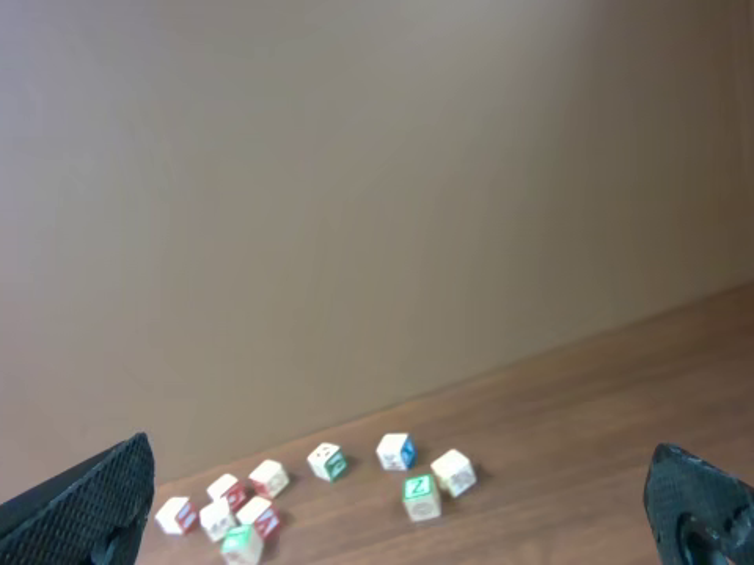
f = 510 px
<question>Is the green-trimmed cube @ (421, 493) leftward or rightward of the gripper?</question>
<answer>right</answer>
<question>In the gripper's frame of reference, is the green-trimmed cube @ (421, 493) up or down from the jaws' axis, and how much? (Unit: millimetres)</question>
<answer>down by 330 millimeters</answer>
